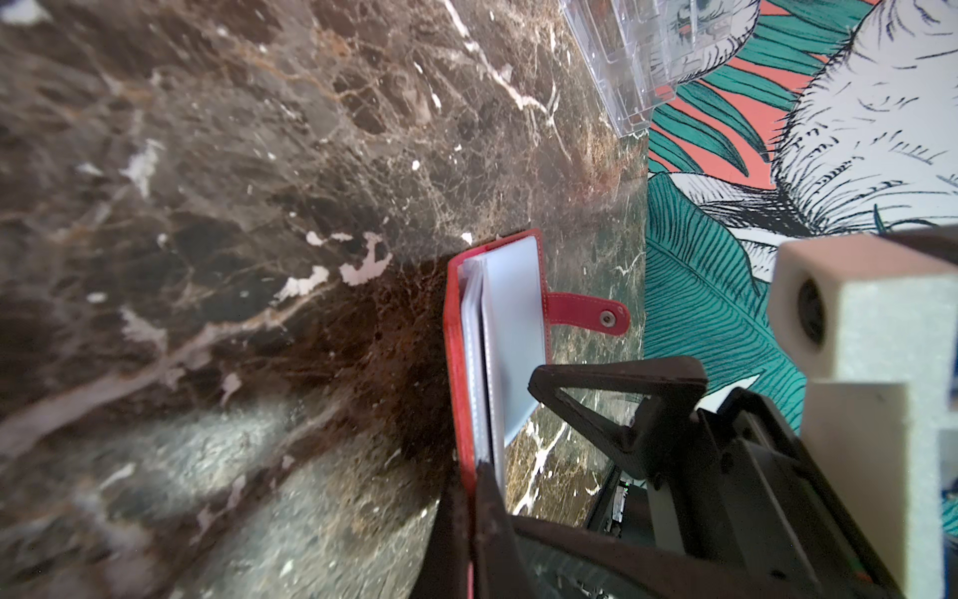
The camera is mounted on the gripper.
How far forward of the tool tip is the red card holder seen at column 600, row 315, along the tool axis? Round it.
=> ~11cm.
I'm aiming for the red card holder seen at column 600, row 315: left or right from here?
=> Right.
